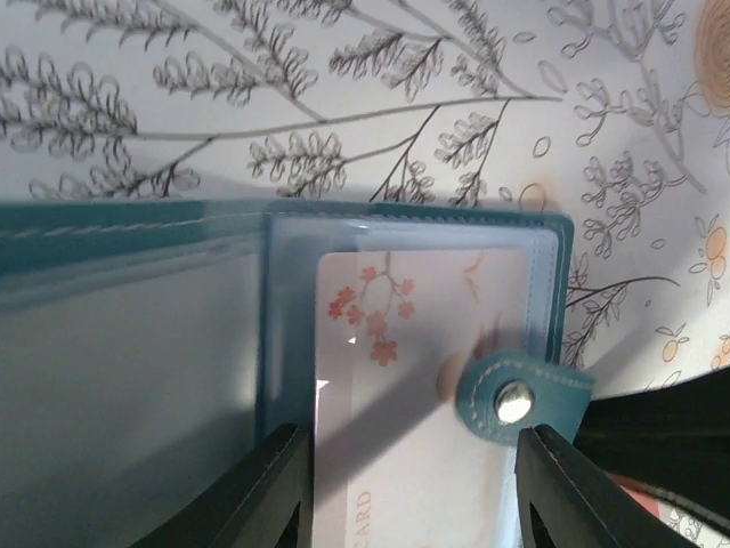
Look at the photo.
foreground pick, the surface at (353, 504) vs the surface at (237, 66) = The surface at (237, 66)
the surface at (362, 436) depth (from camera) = 110 mm
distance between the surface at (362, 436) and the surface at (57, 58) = 89 mm
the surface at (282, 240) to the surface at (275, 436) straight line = 36 mm
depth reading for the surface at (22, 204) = 80 mm
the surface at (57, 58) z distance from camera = 78 mm
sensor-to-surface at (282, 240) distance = 97 mm
